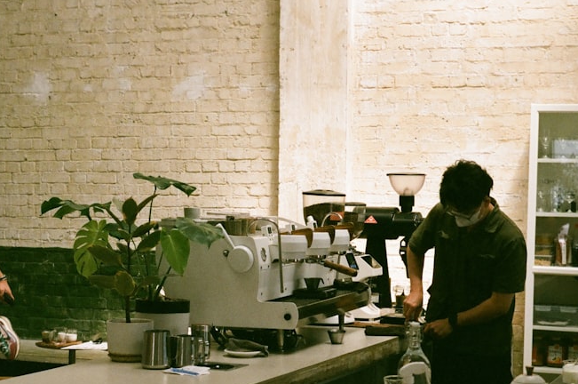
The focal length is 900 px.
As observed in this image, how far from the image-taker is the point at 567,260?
18.5 feet

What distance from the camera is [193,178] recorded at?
669 cm

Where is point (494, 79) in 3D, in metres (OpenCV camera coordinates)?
(1.41, -0.77, 6.19)

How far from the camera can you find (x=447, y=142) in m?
6.28

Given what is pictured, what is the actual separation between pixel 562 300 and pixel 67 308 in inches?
145

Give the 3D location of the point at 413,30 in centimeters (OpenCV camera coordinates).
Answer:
(87, -113, 635)

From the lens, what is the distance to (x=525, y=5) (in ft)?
20.2

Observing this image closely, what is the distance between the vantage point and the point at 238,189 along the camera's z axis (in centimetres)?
655

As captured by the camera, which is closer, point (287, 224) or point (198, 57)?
point (287, 224)

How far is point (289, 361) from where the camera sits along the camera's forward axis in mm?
3488

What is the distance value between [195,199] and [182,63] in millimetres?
1015

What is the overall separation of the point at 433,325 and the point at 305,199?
195cm

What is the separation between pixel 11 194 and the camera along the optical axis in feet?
23.5

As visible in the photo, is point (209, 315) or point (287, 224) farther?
point (287, 224)

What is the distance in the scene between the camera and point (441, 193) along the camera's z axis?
367 centimetres

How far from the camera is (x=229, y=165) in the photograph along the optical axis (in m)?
6.59

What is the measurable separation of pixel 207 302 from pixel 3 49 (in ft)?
14.2

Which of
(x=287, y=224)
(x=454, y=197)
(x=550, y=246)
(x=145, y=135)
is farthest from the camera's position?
(x=145, y=135)

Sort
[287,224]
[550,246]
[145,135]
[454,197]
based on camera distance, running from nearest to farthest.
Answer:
[454,197] → [287,224] → [550,246] → [145,135]

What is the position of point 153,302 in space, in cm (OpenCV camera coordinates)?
(-53, 44, 352)

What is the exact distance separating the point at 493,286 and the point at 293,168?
2.77m

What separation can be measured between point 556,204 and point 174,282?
9.69ft

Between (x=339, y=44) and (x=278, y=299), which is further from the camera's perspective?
(x=339, y=44)
